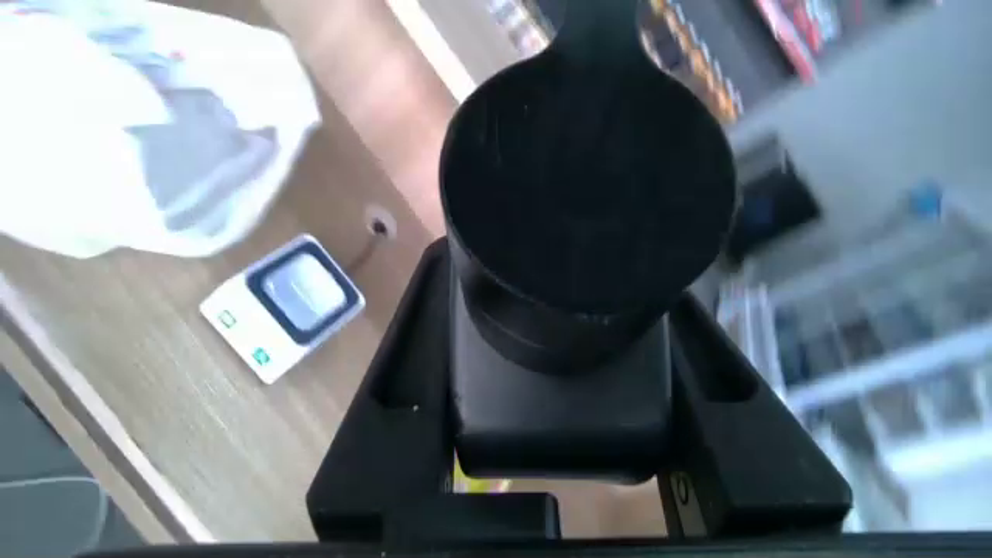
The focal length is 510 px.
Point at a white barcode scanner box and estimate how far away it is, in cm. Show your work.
Location: (284, 304)
Edges: (231, 345), (336, 262)
Size in the image = √((336 − 231)² + (345 − 262)²) = 134 px
True size ≈ 12.1 cm
Depth = focal length × true size / size in the image = 510 × 12.1 / 134 = 46.1 cm
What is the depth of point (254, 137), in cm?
57.5
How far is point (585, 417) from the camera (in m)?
0.080
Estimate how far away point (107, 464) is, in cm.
43.5
